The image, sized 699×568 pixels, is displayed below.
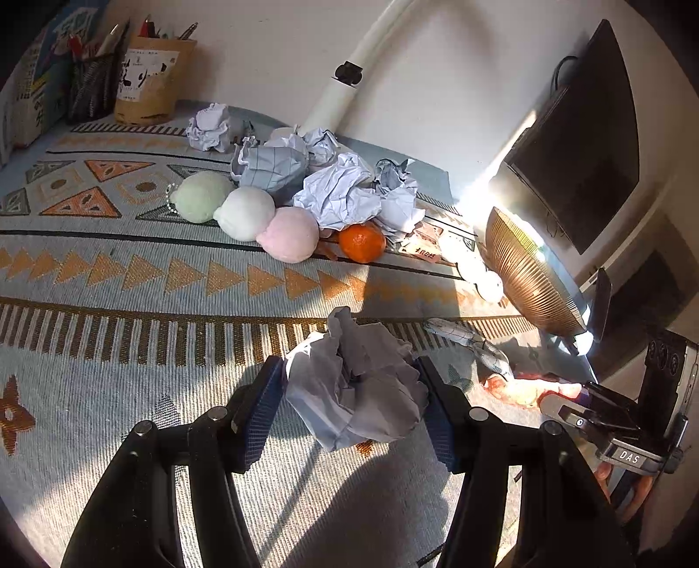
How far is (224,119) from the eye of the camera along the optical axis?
8.55 inches

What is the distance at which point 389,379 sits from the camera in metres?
0.09

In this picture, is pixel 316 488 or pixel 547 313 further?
pixel 547 313

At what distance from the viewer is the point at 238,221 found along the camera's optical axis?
164 millimetres

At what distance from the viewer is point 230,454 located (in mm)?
61

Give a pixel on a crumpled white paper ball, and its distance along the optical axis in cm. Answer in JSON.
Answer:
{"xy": [354, 385], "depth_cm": 9.1}

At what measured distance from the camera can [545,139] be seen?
1.223 feet

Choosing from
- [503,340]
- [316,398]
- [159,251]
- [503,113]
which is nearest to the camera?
[316,398]

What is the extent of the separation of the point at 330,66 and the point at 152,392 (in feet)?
1.47

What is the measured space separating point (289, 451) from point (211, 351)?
6.4cm

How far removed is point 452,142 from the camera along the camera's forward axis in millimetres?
473

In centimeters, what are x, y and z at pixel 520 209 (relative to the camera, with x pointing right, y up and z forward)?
(56.2, 26.6, 70.2)

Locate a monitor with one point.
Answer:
(581, 136)

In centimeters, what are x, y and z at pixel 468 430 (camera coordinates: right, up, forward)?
(3.8, -4.3, 6.9)

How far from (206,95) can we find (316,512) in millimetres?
484

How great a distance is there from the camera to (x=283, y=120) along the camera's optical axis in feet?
1.19

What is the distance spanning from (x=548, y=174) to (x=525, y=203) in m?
0.25

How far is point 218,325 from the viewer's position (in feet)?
0.44

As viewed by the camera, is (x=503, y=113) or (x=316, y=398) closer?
(x=316, y=398)
